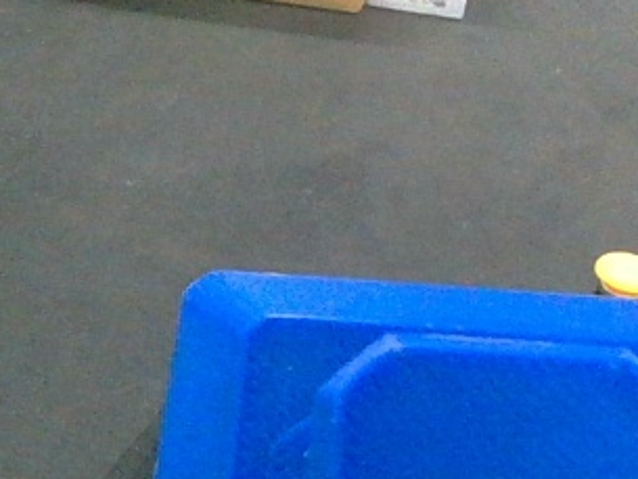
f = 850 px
distance camera the surface at (51,252)
Use m. Digits only. 0.624
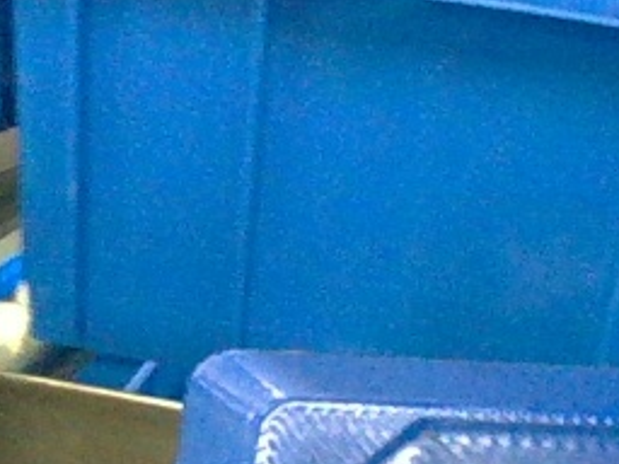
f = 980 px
distance camera the surface at (141,163)
Use m. Digits only. 0.357
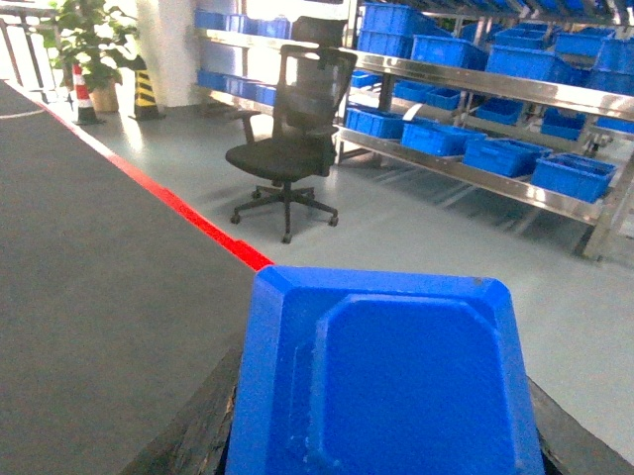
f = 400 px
distance camera the surface at (77,407)
Use m. Digits only. 0.374
